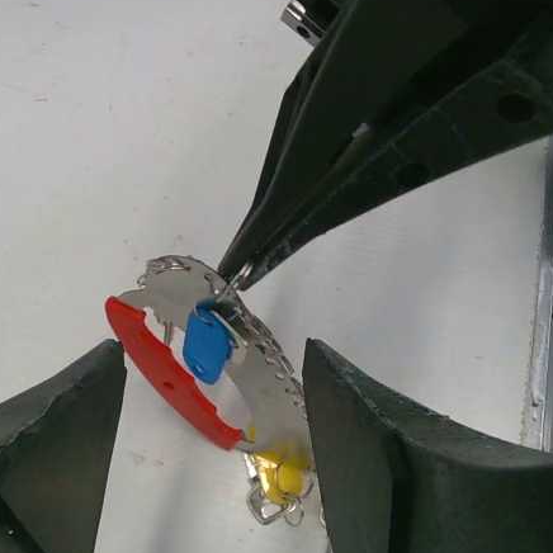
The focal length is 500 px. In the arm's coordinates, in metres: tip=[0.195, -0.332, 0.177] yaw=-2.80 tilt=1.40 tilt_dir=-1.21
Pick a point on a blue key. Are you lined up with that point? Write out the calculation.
Blue key: at (207, 343)
Where the gripper would land if lowered straight down: (247, 457)
Gap right in the picture ≈ -0.011 m
Gap up in the picture ≈ 0.026 m
Picture right, in the arm's axes = (cos(yaw), sin(yaw)) = (cos(-2.80), sin(-2.80)) = (-0.942, -0.335)
Picture up, in the arm's axes = (-sin(yaw), cos(yaw)) = (0.335, -0.942)
Move = gap right × picture right + gap up × picture up = -0.011 × (-0.942, -0.335) + 0.026 × (0.335, -0.942) = (0.019, -0.021) m
Target = tip + move = (0.195, -0.332) + (0.019, -0.021) = (0.214, -0.353) m
Distance to move = √(0.019² + (-0.021)²) = 0.028 m
Lined up (within 0.02 m)? 0.028 ≥ 0.02, so no
